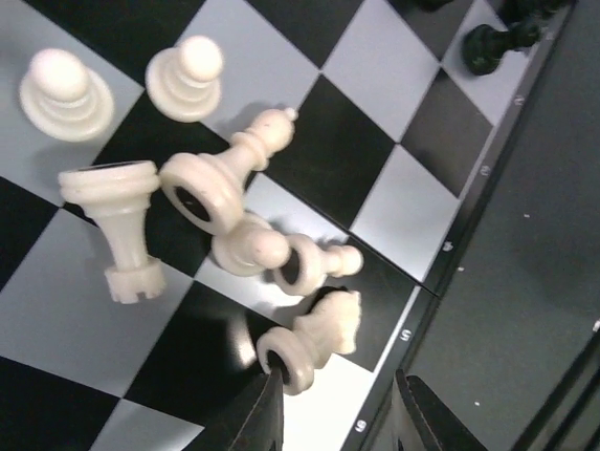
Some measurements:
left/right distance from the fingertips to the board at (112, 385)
5.2 cm left.

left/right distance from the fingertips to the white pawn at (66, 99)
4.6 cm left.

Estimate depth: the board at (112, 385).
9.3 cm.

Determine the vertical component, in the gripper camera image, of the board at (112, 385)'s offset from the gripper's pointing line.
0.4 cm up.

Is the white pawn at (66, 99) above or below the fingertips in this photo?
Above.

